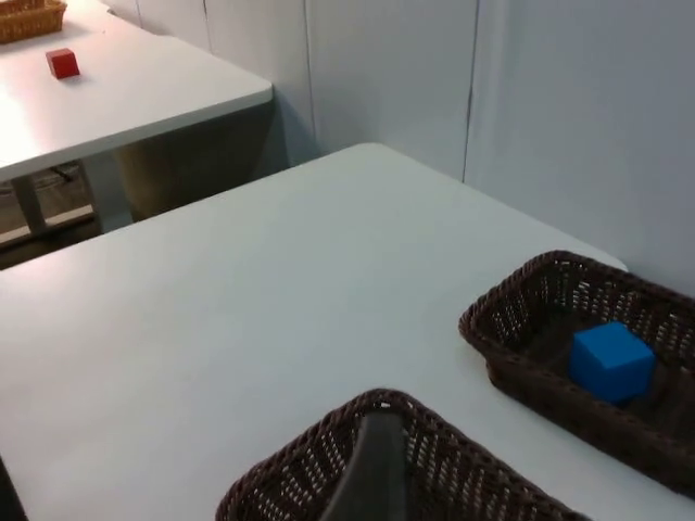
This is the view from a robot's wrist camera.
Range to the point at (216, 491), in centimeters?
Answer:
56.6 cm.
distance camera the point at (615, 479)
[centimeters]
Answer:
56.5 cm or so.
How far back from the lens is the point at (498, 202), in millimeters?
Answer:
About 953 mm.
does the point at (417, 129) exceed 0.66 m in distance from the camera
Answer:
Yes.
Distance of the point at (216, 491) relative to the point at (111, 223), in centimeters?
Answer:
Around 87.5 cm, point to point.
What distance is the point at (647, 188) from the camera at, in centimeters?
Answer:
Maybe 75.8 cm.
